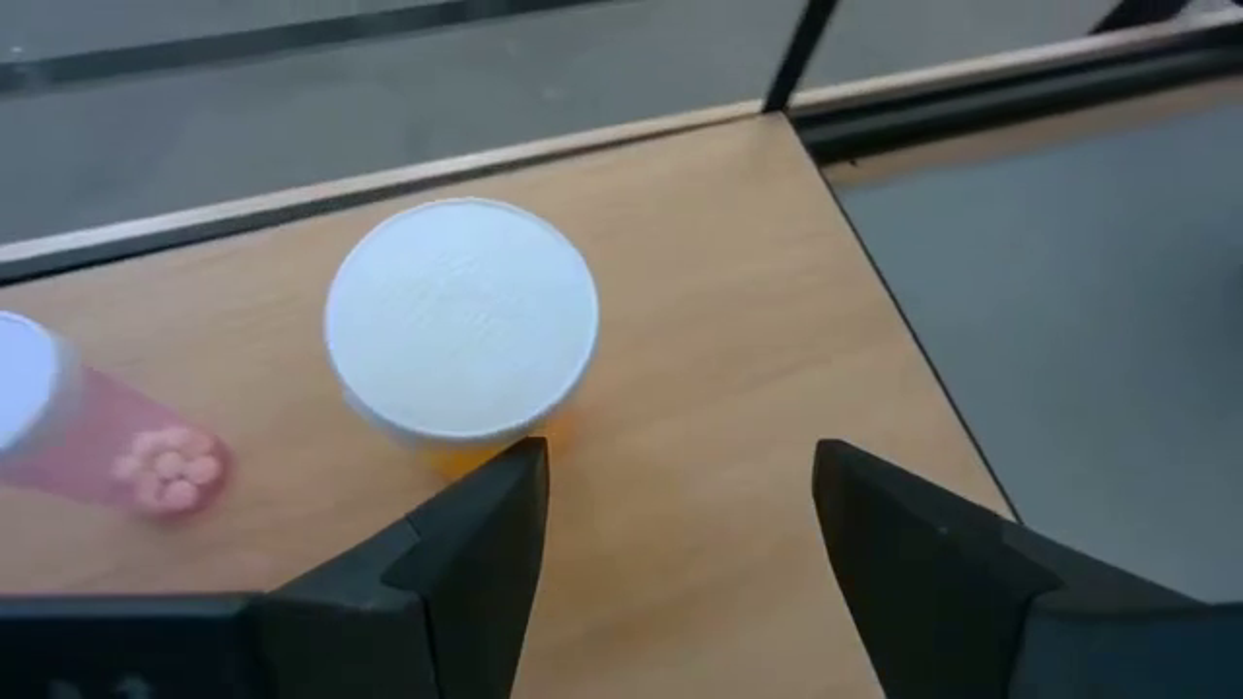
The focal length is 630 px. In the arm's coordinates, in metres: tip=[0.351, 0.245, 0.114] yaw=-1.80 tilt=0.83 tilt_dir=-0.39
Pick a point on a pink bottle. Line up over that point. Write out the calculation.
Pink bottle: pixel (88, 418)
Where the gripper would land: (627, 532)
Error right in the picture ≈ -0.106 m
Error up in the picture ≈ 0.008 m
Picture right, in the arm's axes = (cos(yaw), sin(yaw)) = (cos(-1.80), sin(-1.80)) = (-0.227, -0.974)
Picture up, in the arm's axes = (-sin(yaw), cos(yaw)) = (0.974, -0.227)
Move = error right × picture right + error up × picture up = -0.106 × (-0.227, -0.974) + 0.008 × (0.974, -0.227) = (0.032, 0.101) m
New position = tip + move = (0.351, 0.245) + (0.032, 0.101) = (0.383, 0.346) m
Distance to move = √(0.032² + 0.101²) = 0.106 m
Lined up before moving (within 0.02 m)? 0.106 ≥ 0.02, so no
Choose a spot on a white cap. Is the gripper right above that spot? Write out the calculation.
White cap: pixel (461, 321)
Where the gripper would land: (627, 532)
Error right in the picture ≈ -0.040 m
Error up in the picture ≈ 0.023 m
Picture right, in the arm's axes = (cos(yaw), sin(yaw)) = (cos(-1.80), sin(-1.80)) = (-0.227, -0.974)
Picture up, in the arm's axes = (-sin(yaw), cos(yaw)) = (0.974, -0.227)
Move = error right × picture right + error up × picture up = -0.040 × (-0.227, -0.974) + 0.023 × (0.974, -0.227) = (0.031, 0.034) m
New position = tip + move = (0.351, 0.245) + (0.031, 0.034) = (0.382, 0.279) m
Distance to move = √(0.031² + 0.034²) = 0.046 m
Lined up (within 0.02 m)? 0.046 ≥ 0.02, so no
